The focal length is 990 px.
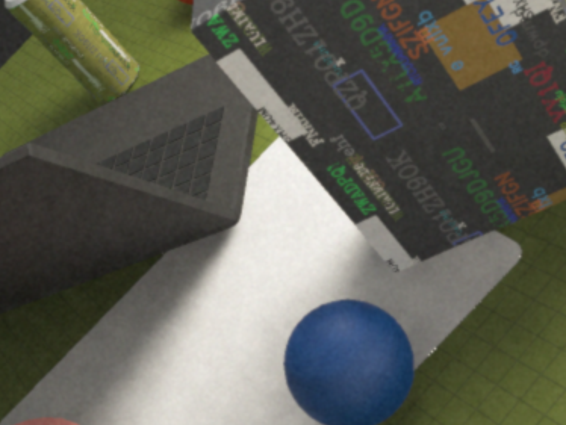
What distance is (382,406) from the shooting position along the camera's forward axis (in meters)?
0.48

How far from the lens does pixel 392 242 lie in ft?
1.84

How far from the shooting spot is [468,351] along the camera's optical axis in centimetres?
51.5

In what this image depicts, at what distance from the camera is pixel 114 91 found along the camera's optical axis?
0.92 m

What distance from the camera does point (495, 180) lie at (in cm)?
53.1

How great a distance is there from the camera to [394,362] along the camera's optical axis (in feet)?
1.59

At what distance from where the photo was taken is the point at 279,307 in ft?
2.03

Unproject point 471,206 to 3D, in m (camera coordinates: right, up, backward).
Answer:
(0.102, 0.003, -0.544)

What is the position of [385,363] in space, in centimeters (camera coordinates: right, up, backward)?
(4.9, -7.3, -48.0)

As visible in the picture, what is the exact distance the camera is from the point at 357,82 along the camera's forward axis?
485mm

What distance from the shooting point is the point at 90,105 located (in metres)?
0.96
